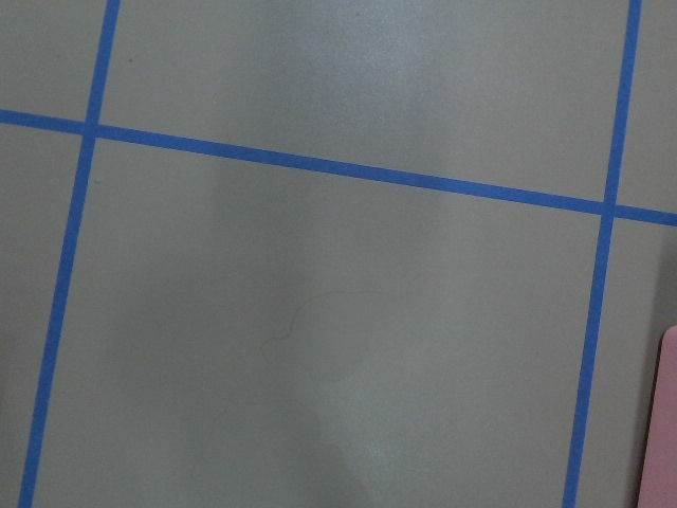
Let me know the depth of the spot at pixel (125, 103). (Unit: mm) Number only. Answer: 368
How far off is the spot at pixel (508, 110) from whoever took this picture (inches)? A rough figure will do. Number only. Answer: 15
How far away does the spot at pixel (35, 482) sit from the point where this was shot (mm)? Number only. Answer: 358
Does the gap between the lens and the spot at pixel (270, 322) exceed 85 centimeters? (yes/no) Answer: No.
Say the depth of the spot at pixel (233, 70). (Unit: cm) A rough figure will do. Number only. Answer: 37
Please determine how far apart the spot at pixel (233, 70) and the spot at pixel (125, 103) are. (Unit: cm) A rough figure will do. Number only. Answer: 8
